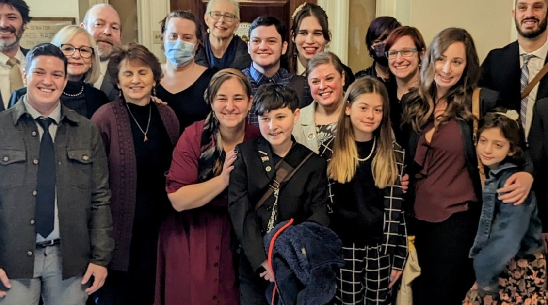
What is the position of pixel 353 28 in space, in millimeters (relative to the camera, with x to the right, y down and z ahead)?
(550, -845, 5151)

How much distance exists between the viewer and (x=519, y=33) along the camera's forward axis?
315cm

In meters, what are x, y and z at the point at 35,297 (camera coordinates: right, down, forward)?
(-0.80, 0.49, 2.55)

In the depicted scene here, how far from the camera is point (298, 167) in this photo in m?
2.61

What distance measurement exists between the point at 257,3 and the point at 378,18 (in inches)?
79.5

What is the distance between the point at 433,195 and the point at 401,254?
0.25m

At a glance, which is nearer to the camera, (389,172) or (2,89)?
(389,172)

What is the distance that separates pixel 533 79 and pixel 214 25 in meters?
1.42

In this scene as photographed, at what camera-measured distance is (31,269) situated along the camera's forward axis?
2484 millimetres

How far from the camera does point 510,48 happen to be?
3.24m

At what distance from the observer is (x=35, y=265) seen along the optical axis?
98.7 inches

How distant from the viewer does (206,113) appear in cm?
314

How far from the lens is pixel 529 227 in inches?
103

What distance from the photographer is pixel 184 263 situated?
9.43 ft

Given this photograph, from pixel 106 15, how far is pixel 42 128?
1.06 meters

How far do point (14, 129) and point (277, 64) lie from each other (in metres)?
1.17

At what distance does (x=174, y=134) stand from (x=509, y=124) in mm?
1279

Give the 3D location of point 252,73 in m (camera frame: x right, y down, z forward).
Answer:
(-0.09, -0.34, 3.23)

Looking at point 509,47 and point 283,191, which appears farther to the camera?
point 509,47

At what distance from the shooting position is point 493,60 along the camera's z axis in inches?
129
